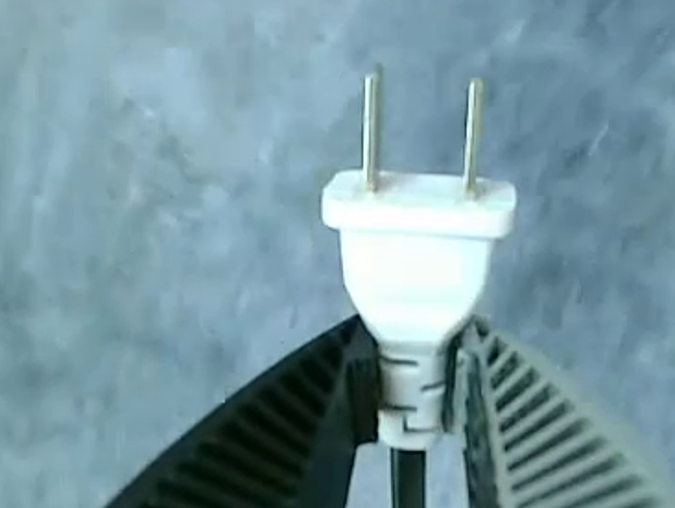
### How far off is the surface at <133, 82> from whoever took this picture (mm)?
155 millimetres

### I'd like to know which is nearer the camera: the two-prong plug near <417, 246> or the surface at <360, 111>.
the two-prong plug near <417, 246>

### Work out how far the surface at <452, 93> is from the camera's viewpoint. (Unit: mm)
146 millimetres

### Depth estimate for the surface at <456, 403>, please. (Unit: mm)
124 millimetres

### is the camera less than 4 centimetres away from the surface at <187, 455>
no

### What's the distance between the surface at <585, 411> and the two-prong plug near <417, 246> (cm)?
3.2 centimetres

